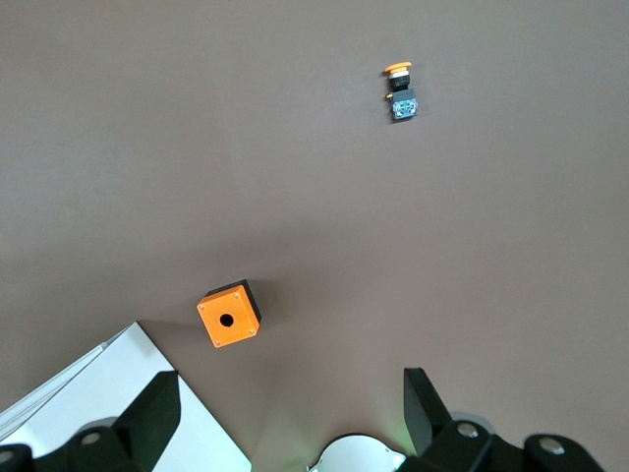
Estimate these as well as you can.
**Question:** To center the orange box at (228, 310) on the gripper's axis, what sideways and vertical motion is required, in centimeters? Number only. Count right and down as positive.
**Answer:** [-12.2, 10.1]

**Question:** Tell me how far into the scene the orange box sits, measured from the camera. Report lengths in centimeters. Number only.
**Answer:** 58.8

